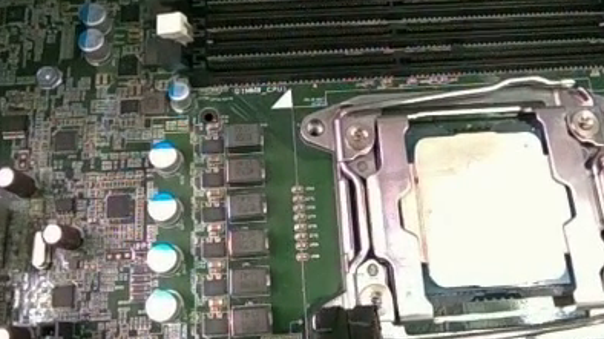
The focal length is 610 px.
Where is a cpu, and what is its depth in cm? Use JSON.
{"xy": [497, 203], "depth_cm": 17.4}
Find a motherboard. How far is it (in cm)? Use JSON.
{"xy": [112, 184], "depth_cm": 18.0}
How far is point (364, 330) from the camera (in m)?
0.130
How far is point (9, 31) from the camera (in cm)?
19.6
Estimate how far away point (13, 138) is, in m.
0.184
